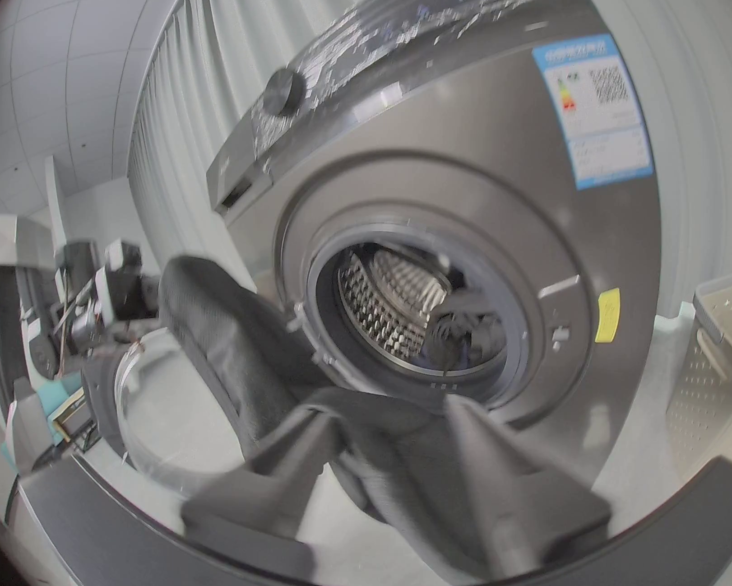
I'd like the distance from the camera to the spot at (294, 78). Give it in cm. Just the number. 18.2
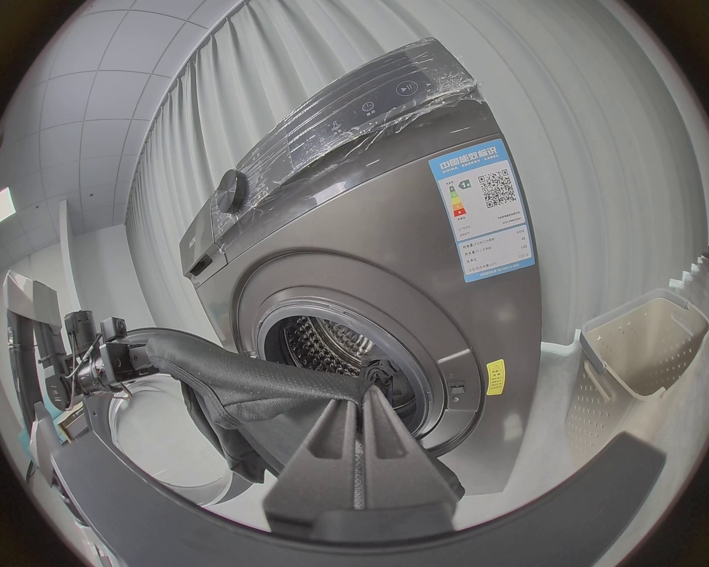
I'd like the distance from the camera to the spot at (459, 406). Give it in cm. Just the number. 21.0
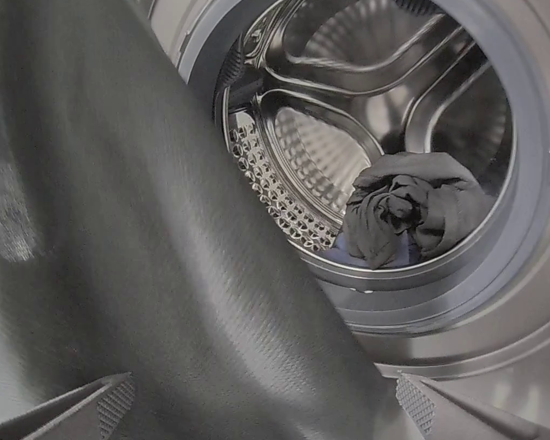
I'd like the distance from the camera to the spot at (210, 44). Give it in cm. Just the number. 21.3
